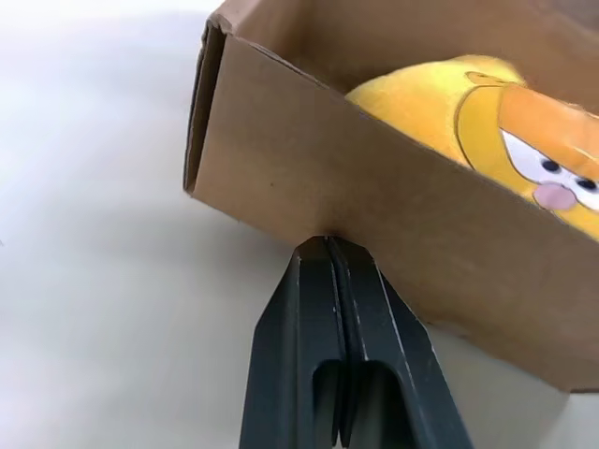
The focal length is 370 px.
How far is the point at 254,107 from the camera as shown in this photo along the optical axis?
0.228 ft

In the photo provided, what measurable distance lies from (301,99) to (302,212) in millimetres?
30

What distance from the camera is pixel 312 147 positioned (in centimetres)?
7.4

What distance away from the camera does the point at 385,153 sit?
0.235 feet

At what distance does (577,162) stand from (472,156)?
0.035 m

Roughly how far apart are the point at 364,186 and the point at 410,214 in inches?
0.53

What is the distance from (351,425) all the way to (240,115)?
0.197 feet

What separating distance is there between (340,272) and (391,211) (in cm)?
2.3

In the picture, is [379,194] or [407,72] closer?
[379,194]

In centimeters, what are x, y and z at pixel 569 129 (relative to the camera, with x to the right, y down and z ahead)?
(8.3, -3.0, 11.2)

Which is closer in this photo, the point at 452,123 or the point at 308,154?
the point at 308,154

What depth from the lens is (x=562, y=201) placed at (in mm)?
97

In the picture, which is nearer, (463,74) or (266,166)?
(266,166)

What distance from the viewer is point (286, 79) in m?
0.064

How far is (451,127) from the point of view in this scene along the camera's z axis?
0.341 ft

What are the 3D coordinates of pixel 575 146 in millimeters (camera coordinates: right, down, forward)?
(82, -24, 108)

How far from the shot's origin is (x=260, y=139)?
0.076m

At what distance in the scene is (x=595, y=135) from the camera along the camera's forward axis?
0.368ft

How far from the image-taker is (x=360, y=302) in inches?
2.52

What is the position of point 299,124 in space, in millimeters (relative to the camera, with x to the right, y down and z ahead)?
(0, -19, 70)
